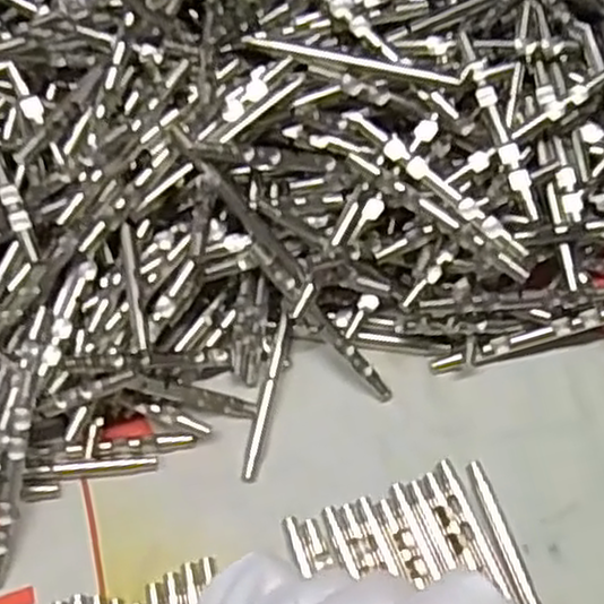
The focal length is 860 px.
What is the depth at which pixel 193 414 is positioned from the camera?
0.928 ft

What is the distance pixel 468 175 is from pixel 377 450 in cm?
9.5

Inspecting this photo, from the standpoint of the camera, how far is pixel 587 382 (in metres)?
0.297

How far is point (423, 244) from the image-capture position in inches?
11.09

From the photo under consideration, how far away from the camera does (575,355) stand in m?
0.303

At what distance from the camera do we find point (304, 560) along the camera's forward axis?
0.870ft

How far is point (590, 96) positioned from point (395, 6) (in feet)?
0.237

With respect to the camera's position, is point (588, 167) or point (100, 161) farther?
point (588, 167)

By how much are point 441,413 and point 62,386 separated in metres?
0.127

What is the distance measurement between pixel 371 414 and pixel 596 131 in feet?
0.410

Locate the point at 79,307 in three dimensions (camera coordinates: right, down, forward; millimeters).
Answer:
(-73, 2, 279)

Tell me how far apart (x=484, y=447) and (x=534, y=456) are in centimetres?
1.6

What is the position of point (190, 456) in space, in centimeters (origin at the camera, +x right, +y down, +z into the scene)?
(-3.7, 5.2, 28.2)

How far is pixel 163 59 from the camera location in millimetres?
285

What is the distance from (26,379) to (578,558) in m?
0.184

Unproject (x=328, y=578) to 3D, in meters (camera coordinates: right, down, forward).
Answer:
(0.007, 0.070, 0.210)

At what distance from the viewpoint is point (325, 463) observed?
0.281 meters

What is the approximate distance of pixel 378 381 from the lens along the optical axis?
0.291 meters

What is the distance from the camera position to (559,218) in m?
0.294
